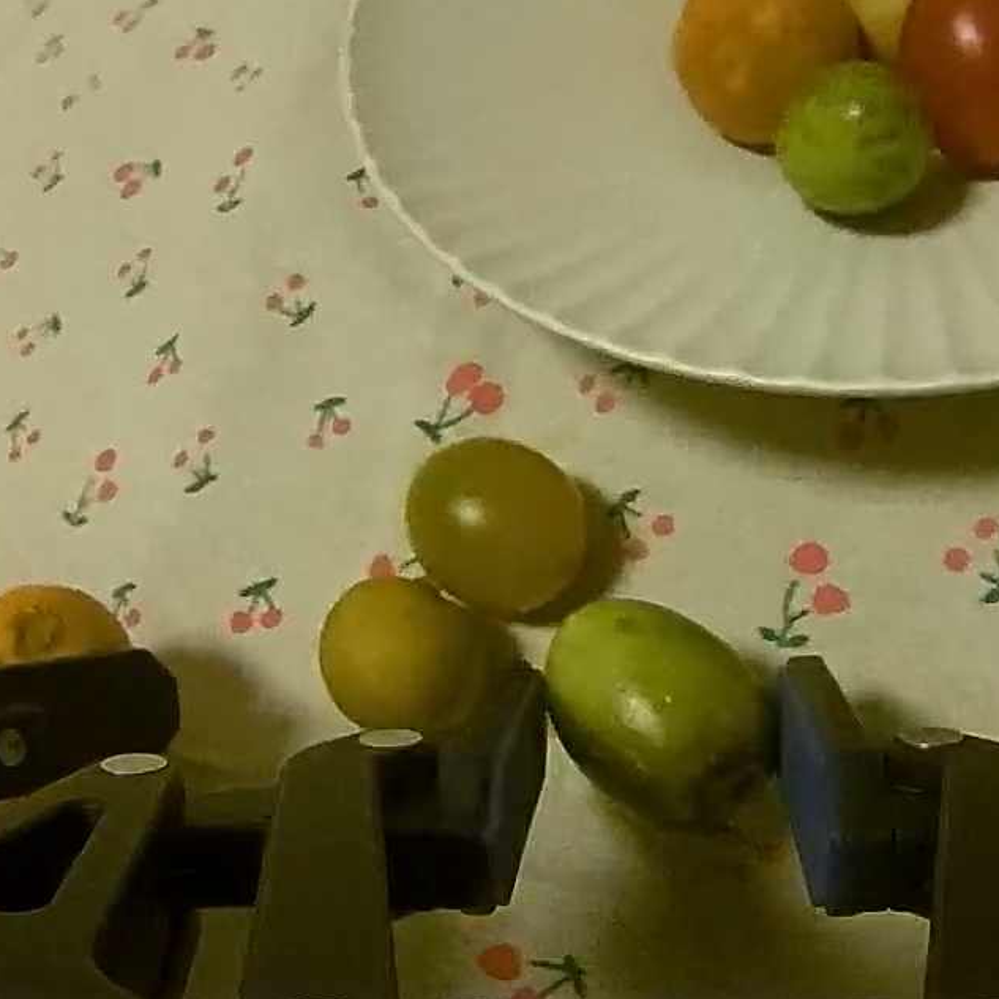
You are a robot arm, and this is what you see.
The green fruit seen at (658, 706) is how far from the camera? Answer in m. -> 0.133 meters
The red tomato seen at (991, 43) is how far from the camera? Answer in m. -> 0.199 meters
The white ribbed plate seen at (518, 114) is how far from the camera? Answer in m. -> 0.232 meters
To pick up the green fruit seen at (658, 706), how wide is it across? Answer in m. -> 0.030 meters
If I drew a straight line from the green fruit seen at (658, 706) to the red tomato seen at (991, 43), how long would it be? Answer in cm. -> 13.3 centimeters
